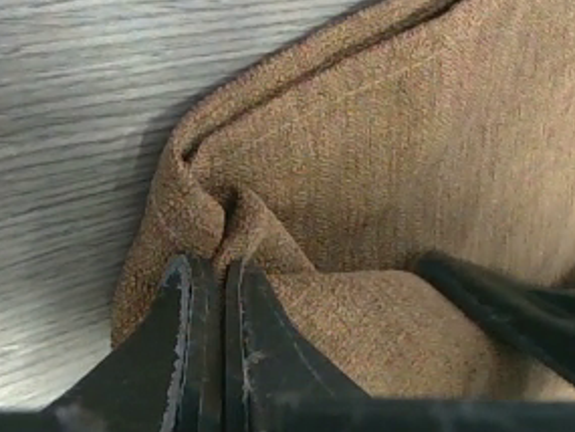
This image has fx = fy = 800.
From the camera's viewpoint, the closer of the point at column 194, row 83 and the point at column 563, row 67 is the point at column 194, row 83.
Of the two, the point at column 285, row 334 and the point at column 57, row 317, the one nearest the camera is the point at column 285, row 334.
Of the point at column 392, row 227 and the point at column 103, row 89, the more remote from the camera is the point at column 392, row 227.
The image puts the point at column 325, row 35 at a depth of 15.8 cm.
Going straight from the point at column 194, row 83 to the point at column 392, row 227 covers 8.6 cm.
